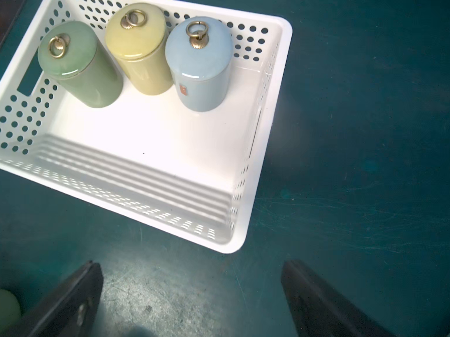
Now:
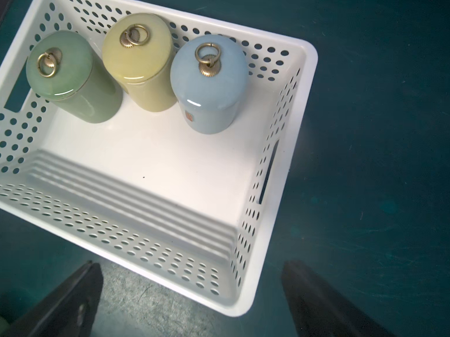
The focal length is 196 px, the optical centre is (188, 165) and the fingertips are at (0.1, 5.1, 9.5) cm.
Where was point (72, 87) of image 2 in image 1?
[78, 67]
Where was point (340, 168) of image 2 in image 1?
[322, 136]
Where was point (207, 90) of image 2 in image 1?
[198, 61]
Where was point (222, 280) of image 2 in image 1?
[218, 234]
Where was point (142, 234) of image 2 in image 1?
[143, 203]
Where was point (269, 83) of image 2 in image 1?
[254, 64]
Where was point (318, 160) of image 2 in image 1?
[301, 130]
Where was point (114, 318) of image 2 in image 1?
[117, 286]
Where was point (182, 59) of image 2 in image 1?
[174, 35]
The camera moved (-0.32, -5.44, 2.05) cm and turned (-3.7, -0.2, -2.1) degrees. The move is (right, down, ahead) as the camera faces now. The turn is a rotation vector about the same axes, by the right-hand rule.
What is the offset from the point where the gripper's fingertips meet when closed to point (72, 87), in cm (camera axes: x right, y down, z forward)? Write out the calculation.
Same point in image 1: (78, 67)
Lens distortion: small
Without the rotation = (78, 67) rotated by (3.7, 0.2, 2.1) degrees = (79, 47)
Parallax in y = 47 - 87 = -40 px
Pixels from centre = 47 - 165 = -118 px
Depth = (focal length * move down - pixels from centre * move ahead) / parallax = (196 * (-5.44) - (-118) * 2.05) / (-40) = (-1066.24 - (-241.9)) / (-40) = -824.34 / (-40) = 20.6 cm
Right of the camera ~ -12.1 cm
Down from the camera ~ -7.7 cm
Offset = (right, down, depth) - fingertips = (-12.1, -7.7, 20.6) - (0.1, 5.1, 9.5) = (-12.2, -12.8, 11.1) cm
Is that point where the fingertips would close? no
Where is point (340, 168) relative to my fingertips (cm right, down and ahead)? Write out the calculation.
Same point in image 1: (322, 136)
Lens distortion: small
Without the rotation = (322, 136) rotated by (3.7, 0.2, 2.1) degrees = (326, 128)
Parallax in y = 128 - 168 = -40 px
Pixels from centre = 128 - 165 = -37 px
Depth = (focal length * move down - pixels from centre * move ahead) / parallax = (196 * (-5.44) - (-37) * 2.05) / (-40) = (-1066.24 - (-75.85)) / (-40) = -990.39 / (-40) = 24.8 cm
Right of the camera = (x - centre x) * depth / focal length = (340 - 188) * 24.8 / 196 = 19.2 cm
Down from the camera = (y - centre y) * depth / focal length = (168 - 165) * 24.8 / 196 = 0.4 cm
Offset = (right, down, depth) - fingertips = (19.2, 0.4, 24.8) - (0.1, 5.1, 9.5) = (19.1, -4.7, 15.3) cm
Is that point where the fingertips would close? no
